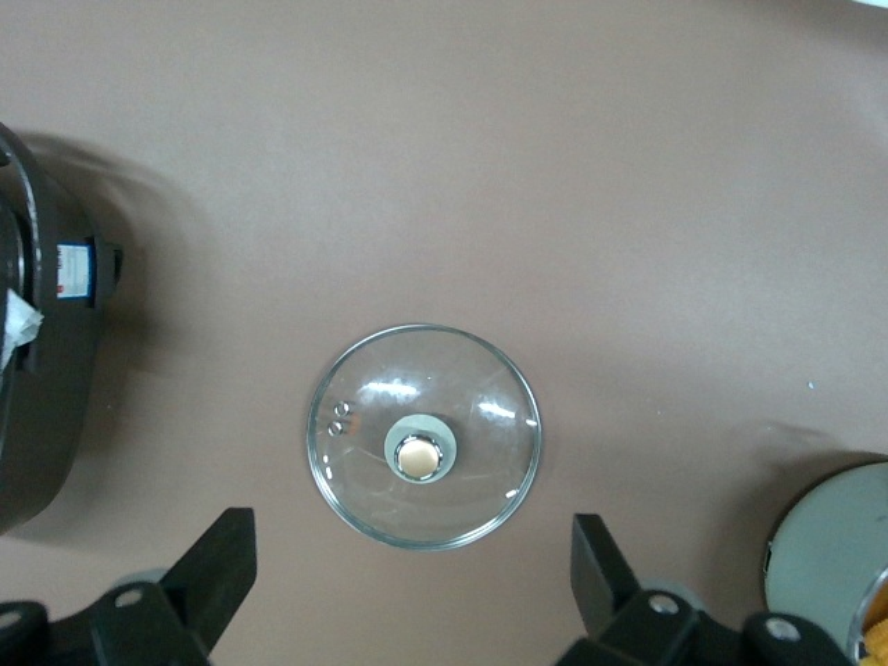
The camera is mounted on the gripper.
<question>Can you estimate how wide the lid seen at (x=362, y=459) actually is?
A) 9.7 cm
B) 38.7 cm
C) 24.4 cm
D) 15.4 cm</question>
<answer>C</answer>
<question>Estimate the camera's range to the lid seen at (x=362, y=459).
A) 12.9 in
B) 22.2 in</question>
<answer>B</answer>
